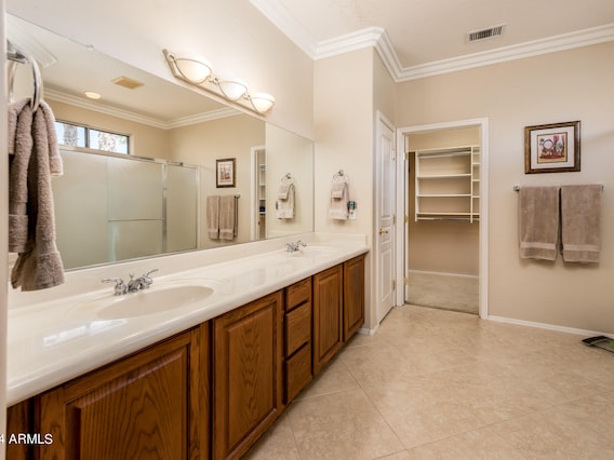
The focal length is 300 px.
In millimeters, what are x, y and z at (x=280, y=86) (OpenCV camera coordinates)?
(-210, -1167, 2423)

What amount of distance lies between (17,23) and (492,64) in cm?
354

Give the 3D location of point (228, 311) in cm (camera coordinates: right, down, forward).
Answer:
(-30, 32, 116)

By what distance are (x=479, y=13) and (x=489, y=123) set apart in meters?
1.01

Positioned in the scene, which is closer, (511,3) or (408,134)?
(511,3)

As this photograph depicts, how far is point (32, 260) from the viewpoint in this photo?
737mm

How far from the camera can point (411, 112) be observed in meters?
3.29

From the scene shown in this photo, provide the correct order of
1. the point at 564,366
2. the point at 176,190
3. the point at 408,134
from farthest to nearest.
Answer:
the point at 408,134 → the point at 564,366 → the point at 176,190

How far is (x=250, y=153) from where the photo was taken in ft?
6.93

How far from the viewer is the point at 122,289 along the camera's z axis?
4.10 ft

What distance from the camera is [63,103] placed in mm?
1211

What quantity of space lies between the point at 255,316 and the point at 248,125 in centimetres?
136

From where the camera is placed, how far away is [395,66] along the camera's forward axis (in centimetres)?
314

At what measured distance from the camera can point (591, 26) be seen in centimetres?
245

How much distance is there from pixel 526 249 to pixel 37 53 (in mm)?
3592

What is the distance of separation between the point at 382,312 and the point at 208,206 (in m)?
2.05

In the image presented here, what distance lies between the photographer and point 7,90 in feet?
1.87

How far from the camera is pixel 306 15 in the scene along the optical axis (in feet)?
7.89

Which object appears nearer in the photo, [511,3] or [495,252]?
[511,3]

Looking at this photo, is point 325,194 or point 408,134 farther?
point 408,134

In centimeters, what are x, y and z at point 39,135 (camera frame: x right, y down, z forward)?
(-64, -23, 74)

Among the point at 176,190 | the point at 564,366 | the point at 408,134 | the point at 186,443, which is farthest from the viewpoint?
the point at 408,134

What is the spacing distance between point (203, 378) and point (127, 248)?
0.73 meters
